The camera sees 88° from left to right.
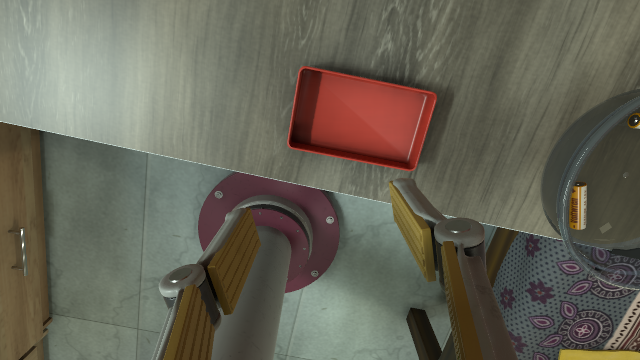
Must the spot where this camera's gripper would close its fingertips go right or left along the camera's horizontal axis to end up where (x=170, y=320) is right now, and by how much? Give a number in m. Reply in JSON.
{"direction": "left", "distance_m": 0.048}

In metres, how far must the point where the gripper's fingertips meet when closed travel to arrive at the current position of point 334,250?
0.999

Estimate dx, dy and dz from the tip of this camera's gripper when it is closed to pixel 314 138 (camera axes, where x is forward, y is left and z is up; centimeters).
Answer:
(16.0, 0.7, 6.5)

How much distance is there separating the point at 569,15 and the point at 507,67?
6.4cm

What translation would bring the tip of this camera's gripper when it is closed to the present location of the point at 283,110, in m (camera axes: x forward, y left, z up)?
(0.155, 0.037, 0.092)

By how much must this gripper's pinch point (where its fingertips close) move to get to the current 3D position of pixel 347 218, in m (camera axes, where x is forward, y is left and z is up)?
(0.984, -0.094, -0.109)

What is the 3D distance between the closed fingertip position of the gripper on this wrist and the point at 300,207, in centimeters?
92.7

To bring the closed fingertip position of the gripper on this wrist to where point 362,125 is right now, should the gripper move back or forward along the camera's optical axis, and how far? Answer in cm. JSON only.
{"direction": "forward", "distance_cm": 15.5}

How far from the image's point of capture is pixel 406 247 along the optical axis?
46.86 inches

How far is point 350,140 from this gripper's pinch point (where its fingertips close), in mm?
175

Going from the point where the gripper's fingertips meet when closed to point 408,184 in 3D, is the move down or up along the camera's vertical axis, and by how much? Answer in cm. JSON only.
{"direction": "up", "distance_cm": 2.2}

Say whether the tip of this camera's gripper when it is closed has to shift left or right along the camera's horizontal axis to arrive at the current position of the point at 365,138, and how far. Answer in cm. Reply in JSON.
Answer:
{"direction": "right", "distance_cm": 4.4}

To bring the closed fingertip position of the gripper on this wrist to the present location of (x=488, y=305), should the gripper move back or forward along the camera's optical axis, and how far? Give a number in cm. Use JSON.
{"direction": "back", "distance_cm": 7.9}

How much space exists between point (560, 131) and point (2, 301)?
1.458 m

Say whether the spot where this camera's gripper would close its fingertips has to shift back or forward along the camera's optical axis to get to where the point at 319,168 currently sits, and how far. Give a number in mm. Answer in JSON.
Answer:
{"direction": "forward", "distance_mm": 174}

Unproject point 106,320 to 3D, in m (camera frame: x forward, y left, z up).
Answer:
(1.307, 0.838, -0.552)

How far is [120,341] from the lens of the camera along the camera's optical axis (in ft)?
4.400

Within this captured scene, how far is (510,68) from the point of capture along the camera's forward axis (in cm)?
31.1

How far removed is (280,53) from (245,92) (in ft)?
0.163

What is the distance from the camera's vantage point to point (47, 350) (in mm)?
1360
